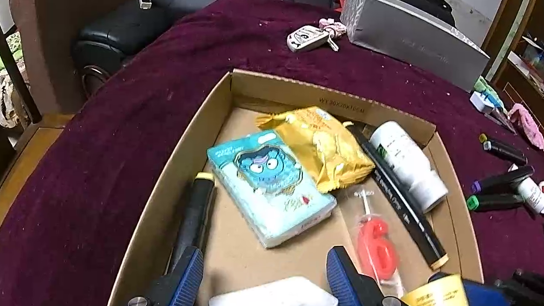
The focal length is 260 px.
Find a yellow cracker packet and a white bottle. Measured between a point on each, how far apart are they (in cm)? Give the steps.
Yellow cracker packet: pixel (329, 153), depth ≈ 16.7 cm
White bottle: pixel (393, 143), depth ≈ 18.9 cm
Gap in the image plane ≈ 6.2 cm
Depth gap = 18.9 − 16.7 = 2.2 cm
Straight-line distance = √(gap in the image plane² + depth gap²) = √(6.2² + 2.2²) = 6.6 cm
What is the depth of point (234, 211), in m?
0.16
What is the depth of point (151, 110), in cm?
20.6
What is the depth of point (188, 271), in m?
0.10
